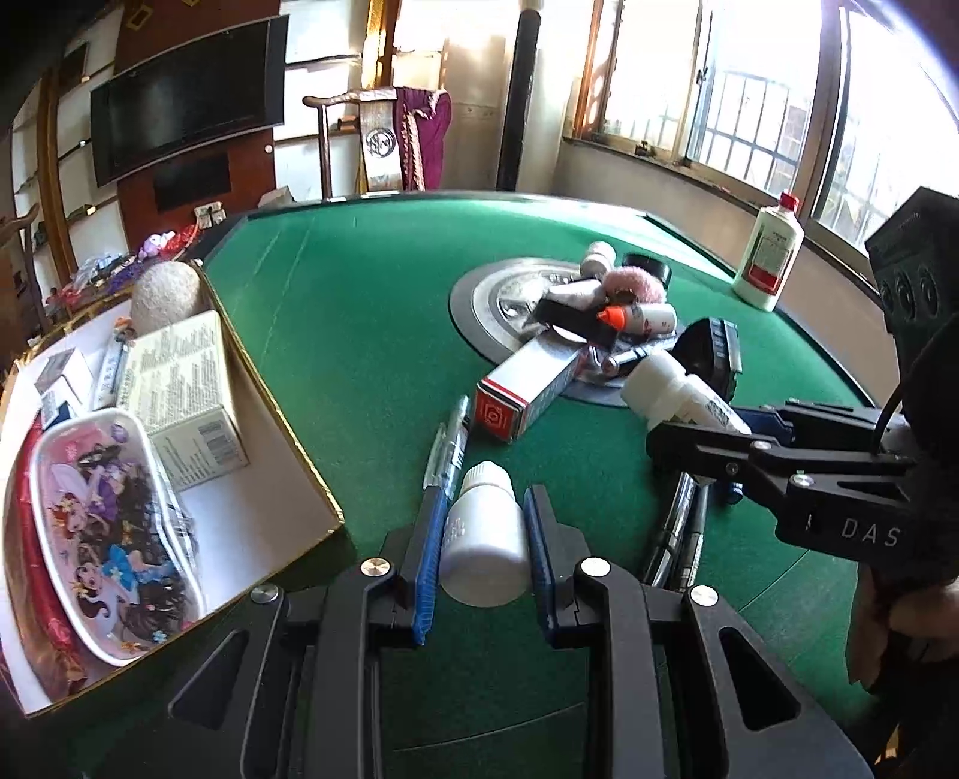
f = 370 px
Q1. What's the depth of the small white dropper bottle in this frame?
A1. 9.2 cm

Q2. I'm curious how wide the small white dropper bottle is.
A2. 2.3 cm

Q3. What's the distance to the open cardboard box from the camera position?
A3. 14.0 cm

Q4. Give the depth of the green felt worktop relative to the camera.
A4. 28.0 cm

